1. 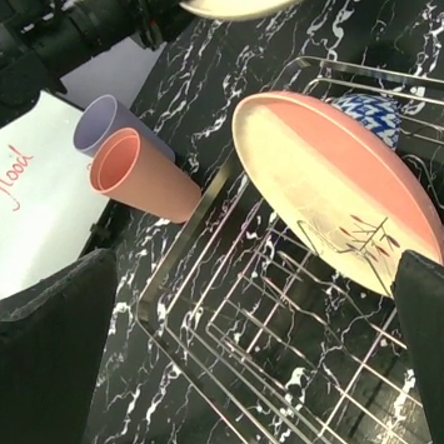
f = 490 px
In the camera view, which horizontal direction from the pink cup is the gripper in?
right

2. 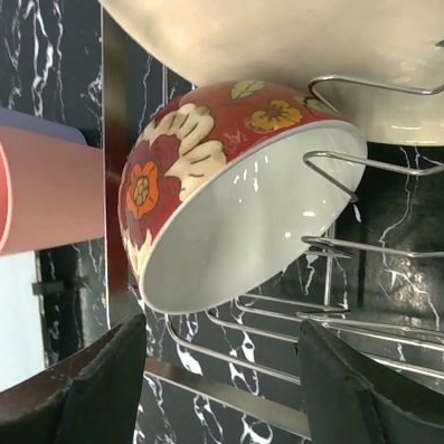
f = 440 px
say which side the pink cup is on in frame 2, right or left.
left

